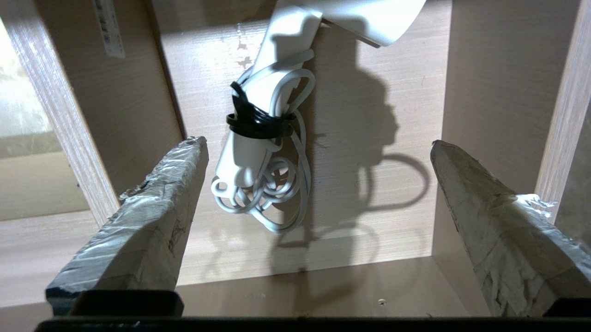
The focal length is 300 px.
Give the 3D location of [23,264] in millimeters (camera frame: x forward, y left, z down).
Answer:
(328, 298, 109)

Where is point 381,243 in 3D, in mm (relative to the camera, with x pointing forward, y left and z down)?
(348, -101, 90)

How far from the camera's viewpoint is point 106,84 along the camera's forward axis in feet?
0.611

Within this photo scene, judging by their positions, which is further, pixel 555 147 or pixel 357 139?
pixel 357 139

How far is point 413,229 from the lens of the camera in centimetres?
34.3

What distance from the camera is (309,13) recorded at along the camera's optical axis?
8.11 inches

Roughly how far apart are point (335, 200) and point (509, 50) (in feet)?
0.649

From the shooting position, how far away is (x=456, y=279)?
309mm

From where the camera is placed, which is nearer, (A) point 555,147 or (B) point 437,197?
(A) point 555,147

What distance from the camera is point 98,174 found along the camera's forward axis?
17.6cm

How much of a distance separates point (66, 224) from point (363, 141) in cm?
32.1

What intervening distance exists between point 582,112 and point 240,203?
243 millimetres

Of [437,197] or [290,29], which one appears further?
[437,197]

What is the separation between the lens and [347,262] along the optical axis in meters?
0.356

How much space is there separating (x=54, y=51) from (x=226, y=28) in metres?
0.132

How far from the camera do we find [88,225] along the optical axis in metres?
0.317

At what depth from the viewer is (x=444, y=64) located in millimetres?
274

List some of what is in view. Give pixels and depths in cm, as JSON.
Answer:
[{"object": "dryer handle", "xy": [247, 151], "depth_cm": 23.1}]
